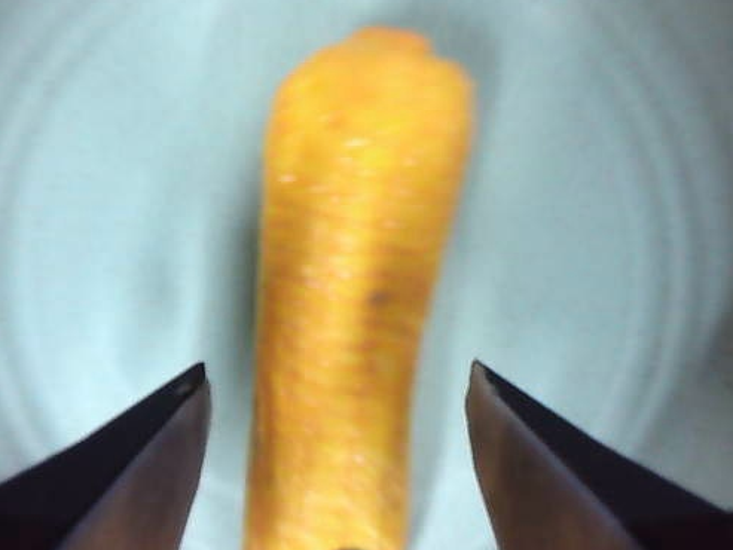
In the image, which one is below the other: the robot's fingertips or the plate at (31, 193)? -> the robot's fingertips
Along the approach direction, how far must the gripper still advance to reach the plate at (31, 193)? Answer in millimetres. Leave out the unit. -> 29
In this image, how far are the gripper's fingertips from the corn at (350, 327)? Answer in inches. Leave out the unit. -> 0.8
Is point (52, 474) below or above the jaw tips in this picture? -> below
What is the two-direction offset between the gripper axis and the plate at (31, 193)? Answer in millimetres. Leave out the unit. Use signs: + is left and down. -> 68, -30
